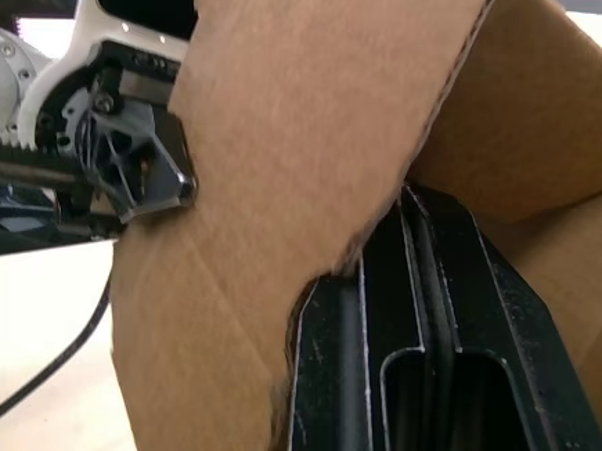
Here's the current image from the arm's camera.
(1) Is the separation between pixel 132,179 and the camera under 0.06 meters? Answer in JSON.
Solution: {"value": false}
(2) Between pixel 372,103 and pixel 132,87, how far is it, in metres? Answer in JSON.
Solution: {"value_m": 0.116}
(3) What's the distance from my viewpoint to pixel 132,87, in metres? Answer in JSON.
Solution: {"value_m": 0.162}
(4) What's the z-distance of pixel 139,109 from the camera, in metres? Answer in JSON.
Solution: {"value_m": 0.138}
(5) How far away from the viewer does pixel 226,3 sit, in metres? Answer in JSON.
Solution: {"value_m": 0.115}
(6) How much farther than pixel 372,103 is pixel 217,91 from the camera, in metres? Answer in JSON.
Solution: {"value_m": 0.044}
